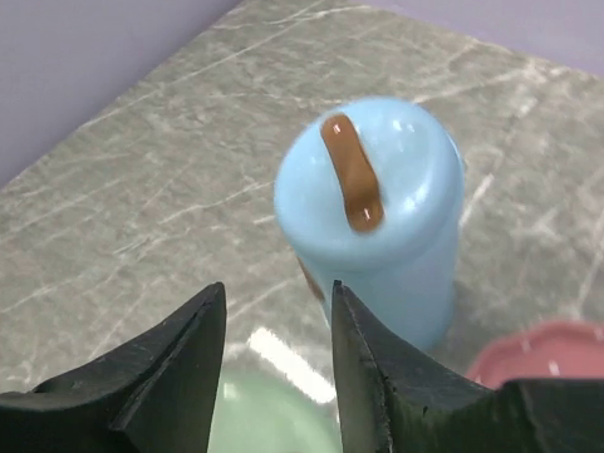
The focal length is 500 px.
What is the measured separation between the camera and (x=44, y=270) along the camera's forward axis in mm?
507

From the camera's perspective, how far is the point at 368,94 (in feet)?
1.829

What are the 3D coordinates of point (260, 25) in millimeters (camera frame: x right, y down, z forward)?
(-57, -278, 684)

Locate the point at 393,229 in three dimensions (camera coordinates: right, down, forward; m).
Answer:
(0.046, 0.001, 0.249)

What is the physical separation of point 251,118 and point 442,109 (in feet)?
0.699

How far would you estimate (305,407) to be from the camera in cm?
21.2

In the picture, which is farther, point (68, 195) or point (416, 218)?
point (68, 195)

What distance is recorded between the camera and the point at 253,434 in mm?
203

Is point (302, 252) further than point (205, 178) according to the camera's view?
No

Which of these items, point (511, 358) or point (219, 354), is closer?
point (219, 354)

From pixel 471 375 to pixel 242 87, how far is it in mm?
432

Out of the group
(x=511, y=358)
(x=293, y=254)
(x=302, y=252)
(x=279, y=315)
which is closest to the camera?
(x=302, y=252)

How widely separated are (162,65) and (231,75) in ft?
0.381

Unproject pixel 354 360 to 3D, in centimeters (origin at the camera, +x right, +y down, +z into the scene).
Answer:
(1.0, 2.5, 9.1)

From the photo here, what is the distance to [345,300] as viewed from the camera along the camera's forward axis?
0.412 feet

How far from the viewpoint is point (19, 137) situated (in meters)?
0.618

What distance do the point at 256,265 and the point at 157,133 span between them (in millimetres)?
244

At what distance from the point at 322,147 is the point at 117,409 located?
23.9 centimetres

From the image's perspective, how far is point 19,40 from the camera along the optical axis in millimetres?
569

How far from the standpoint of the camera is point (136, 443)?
0.225 feet

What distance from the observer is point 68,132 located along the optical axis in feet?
2.161

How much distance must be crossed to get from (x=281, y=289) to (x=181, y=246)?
0.119 meters

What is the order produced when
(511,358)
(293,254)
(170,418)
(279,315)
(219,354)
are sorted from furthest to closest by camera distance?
(293,254) → (279,315) → (511,358) → (219,354) → (170,418)
